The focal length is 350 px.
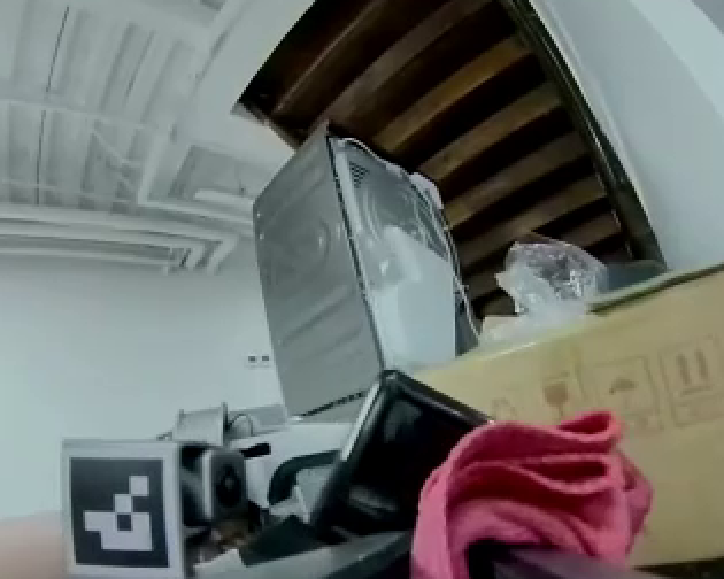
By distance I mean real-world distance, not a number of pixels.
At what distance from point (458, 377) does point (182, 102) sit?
1823 millimetres

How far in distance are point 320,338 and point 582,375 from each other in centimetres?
81.1

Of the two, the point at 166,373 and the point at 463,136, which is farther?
the point at 166,373

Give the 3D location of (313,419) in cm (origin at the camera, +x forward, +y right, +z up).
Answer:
(101.6, -15.6, -38.4)

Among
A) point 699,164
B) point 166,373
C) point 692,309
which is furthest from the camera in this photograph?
point 166,373

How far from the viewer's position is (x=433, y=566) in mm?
78

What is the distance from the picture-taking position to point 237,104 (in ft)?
5.81

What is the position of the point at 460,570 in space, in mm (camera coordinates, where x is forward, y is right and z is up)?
(76, 25, -80)

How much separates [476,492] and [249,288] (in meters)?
2.94

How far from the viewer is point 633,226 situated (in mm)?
1646

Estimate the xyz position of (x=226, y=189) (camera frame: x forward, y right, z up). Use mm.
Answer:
(2269, -864, 643)

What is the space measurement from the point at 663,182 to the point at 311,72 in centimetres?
156.3

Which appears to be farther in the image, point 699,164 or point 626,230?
point 626,230

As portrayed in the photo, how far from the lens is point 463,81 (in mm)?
1514

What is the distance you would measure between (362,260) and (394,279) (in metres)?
0.10

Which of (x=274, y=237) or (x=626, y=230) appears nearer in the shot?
(x=274, y=237)

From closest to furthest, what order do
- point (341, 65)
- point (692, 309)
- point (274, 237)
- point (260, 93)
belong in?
point (692, 309) → point (274, 237) → point (341, 65) → point (260, 93)

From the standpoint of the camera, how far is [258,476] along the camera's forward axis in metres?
0.18

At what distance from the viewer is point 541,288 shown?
442 millimetres

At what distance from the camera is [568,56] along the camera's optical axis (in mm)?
1388

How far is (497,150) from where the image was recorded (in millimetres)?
1665

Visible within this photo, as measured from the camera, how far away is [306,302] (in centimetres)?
106.3

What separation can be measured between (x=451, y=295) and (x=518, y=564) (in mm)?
1036
